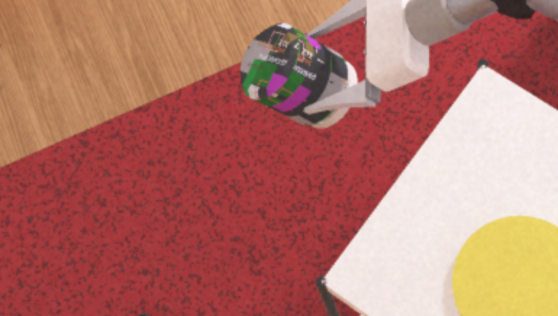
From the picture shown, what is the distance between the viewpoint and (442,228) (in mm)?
923

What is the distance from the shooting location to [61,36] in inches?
99.33

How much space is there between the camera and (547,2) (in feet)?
3.688

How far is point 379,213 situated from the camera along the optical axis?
0.932m

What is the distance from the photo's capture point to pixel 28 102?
8.152ft

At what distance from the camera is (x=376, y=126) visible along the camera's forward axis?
1.591 metres
